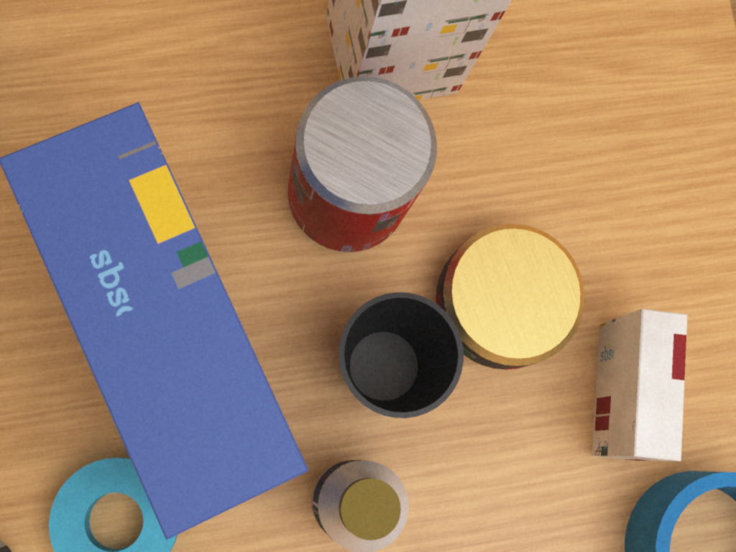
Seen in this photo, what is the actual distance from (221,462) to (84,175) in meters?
0.130

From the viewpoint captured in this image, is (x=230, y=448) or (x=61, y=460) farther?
(x=61, y=460)

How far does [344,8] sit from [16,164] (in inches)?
9.19

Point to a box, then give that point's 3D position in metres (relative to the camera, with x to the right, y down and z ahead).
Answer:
(153, 319), at (-0.087, 0.018, 0.418)

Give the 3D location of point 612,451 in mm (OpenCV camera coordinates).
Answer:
(141, 101, 593)

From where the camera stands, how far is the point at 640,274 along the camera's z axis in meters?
0.651

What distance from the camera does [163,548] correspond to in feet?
1.874

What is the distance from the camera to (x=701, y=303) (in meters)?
0.652

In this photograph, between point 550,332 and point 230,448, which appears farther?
point 550,332

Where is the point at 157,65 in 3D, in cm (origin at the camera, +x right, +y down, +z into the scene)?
(-13.1, -13.0, 63.8)

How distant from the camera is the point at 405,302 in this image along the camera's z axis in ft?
1.844

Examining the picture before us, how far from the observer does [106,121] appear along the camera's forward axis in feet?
1.410

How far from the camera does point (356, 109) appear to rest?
20.95 inches

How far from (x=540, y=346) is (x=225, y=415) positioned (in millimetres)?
244

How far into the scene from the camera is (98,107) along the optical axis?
0.629 meters

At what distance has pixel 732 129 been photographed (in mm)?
676

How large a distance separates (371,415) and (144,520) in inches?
5.64

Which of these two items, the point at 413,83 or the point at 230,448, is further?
the point at 413,83
